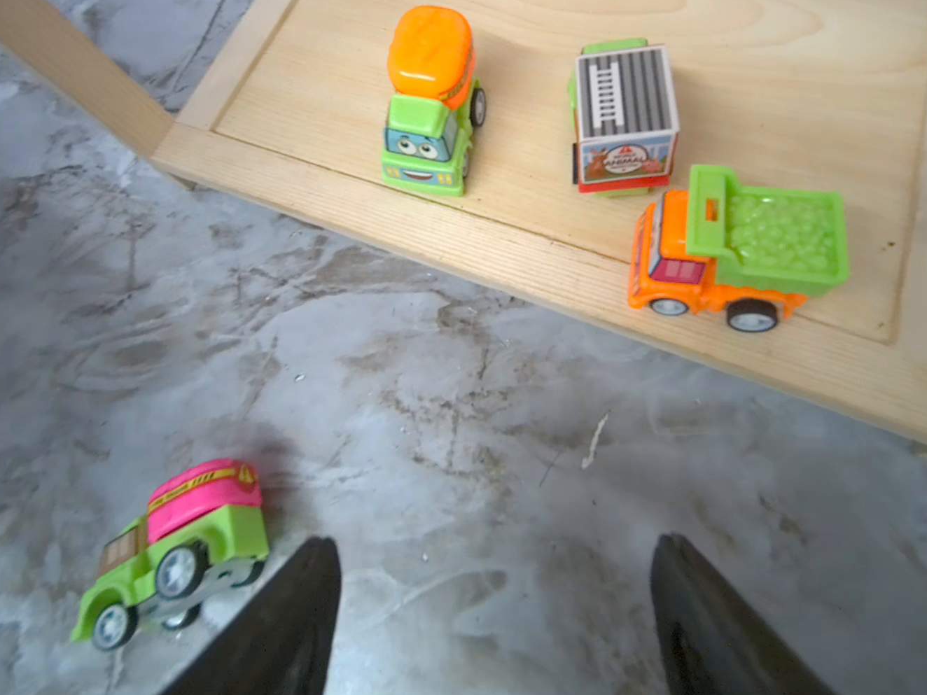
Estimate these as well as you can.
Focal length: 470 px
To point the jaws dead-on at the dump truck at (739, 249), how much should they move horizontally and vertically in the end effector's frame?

Right: 60 millimetres, up: 44 millimetres.

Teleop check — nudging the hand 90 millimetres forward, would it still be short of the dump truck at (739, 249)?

No.

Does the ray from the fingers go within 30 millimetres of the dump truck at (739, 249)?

No.

